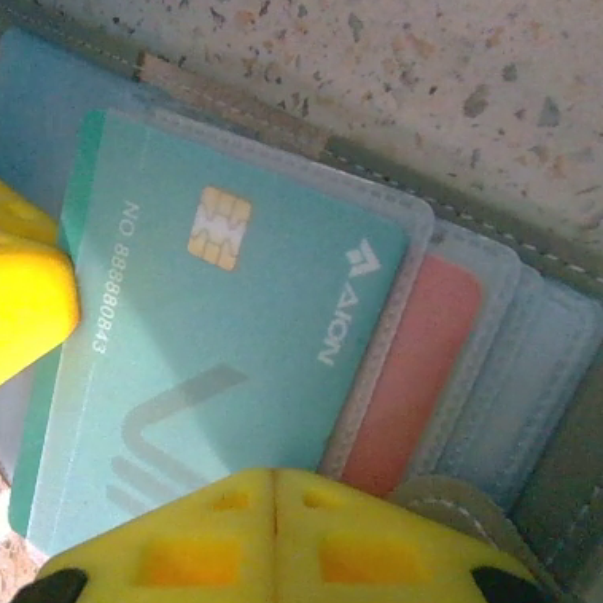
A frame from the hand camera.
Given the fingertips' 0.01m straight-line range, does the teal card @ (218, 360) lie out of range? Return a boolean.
True
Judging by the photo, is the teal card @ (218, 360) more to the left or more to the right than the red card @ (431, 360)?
Left
